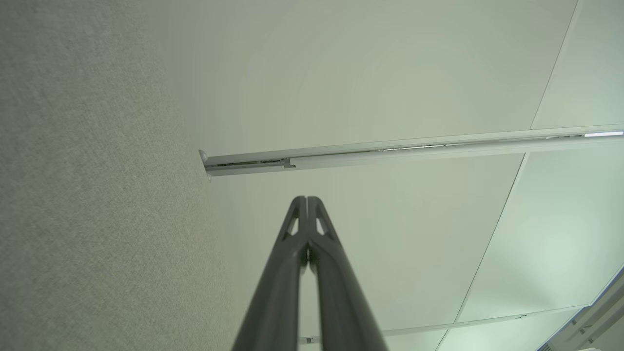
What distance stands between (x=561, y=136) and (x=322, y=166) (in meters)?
0.807

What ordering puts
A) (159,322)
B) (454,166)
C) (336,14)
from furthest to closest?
(454,166) → (336,14) → (159,322)

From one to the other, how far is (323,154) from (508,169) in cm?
65.5

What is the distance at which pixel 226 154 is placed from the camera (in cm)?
72.6

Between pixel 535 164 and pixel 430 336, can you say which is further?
pixel 430 336

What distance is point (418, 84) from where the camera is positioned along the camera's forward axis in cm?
66.4

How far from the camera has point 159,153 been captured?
26.4 centimetres

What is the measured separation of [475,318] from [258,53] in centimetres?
168.6

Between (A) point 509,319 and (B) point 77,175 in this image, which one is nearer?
(B) point 77,175

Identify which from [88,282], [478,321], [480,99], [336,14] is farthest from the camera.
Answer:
[478,321]

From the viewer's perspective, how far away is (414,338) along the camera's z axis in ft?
4.534

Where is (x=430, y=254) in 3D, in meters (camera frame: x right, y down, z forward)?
(0.495, 0.301, 1.013)

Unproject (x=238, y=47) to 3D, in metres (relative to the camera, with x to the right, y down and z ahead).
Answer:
(-0.189, -0.341, 0.582)

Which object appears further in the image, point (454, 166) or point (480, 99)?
point (454, 166)

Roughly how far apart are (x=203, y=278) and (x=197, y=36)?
55.7cm

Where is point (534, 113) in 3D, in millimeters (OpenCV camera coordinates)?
(690, -222, 726)

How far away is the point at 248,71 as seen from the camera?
613 mm

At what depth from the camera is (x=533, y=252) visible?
105.6 cm

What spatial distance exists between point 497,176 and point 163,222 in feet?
3.265

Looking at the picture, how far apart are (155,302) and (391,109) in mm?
691

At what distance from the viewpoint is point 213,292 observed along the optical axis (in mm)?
361

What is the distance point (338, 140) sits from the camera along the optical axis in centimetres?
73.4

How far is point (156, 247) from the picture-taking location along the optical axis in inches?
9.22
